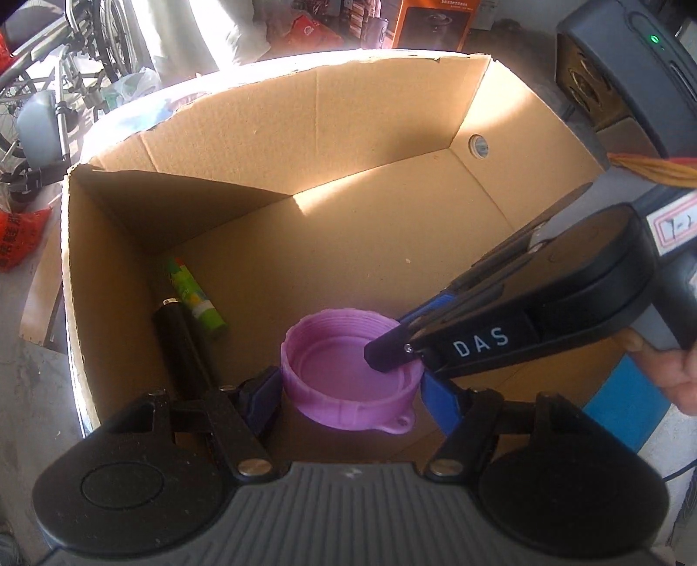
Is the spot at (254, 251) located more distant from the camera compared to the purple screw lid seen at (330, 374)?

yes

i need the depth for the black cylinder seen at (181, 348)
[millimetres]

182 millimetres

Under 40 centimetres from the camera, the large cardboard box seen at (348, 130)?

yes

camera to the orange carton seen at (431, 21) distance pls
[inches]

37.7 inches

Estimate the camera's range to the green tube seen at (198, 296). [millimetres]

199 millimetres

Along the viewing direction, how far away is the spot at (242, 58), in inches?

35.7 inches

